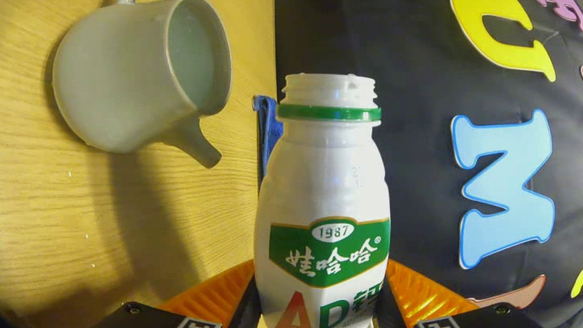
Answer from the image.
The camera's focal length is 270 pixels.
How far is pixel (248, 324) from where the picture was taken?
~9.2 centimeters

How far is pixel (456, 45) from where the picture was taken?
~41.2 centimeters

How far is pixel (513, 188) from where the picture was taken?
~38.3 centimeters

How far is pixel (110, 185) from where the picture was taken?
~13.5 centimeters

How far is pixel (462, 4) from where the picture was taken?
~39.7 centimeters

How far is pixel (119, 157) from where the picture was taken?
~14.4 centimeters

